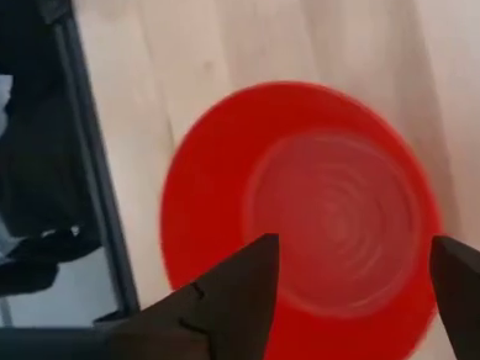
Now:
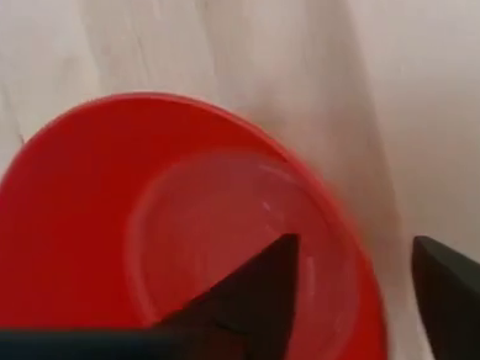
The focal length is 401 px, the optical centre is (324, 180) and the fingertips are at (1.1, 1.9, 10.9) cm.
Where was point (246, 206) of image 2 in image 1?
[336, 171]
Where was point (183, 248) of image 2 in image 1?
[286, 203]
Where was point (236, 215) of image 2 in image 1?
[328, 177]
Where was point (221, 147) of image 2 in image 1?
[321, 125]
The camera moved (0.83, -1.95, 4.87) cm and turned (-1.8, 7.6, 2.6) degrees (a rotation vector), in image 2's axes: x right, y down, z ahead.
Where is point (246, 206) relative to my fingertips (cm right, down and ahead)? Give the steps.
In image 1: (336, 171)
Lens distortion: small
Corrected for the turn = (336, 171) rotated by (1.8, -7.6, -2.6) degrees = (282, 159)
Shift in y = 159 − 206 = -47 px
Pixels from centre = 159 − 180 = -21 px
Depth = (focal length × move down − pixels from centre × move ahead) ÷ shift = (401 × (-1.95) − (-21) × 4.87) ÷ (-47) = (-781.95 − (-102.27)) ÷ (-47) = -679.68 ÷ (-47) = 14.5 cm
Right of the camera = (x − centre x) × depth ÷ focal length = (246 − 324) × 14.5 ÷ 401 = -2.8 cm
Down from the camera = (y − centre y) × depth ÷ focal length = (206 − 180) × 14.5 ÷ 401 = 0.9 cm
From the fingertips = (right, down, depth) − fingertips = (-2.8, 0.9, 14.5) − (1.1, 1.9, 10.9) = (-3.9, -1.0, 3.6) cm
Between the fingers? no
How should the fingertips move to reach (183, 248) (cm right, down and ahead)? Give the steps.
In image 1: (286, 203)
Lens distortion: small
Corrected for the turn = (286, 203) rotated by (1.8, -7.6, -2.6) degrees = (232, 194)
Shift in y = 194 − 248 = -54 px
Pixels from centre = 194 − 180 = 14 px
Depth = (focal length × move down − pixels from centre × move ahead) ÷ shift = (401 × (-1.95) − 14 × 4.87) ÷ (-54) = (-781.95 − 68.18) ÷ (-54) = -850.13 ÷ (-54) = 15.7 cm
Right of the camera = (x − centre x) × depth ÷ focal length = (183 − 324) × 15.7 ÷ 401 = -5.5 cm
Down from the camera = (y − centre y) × depth ÷ focal length = (248 − 180) × 15.7 ÷ 401 = 2.7 cm
From the fingertips = (right, down, depth) − fingertips = (-5.5, 2.7, 15.7) − (1.1, 1.9, 10.9) = (-6.6, 0.8, 4.8) cm
Between the fingers? no
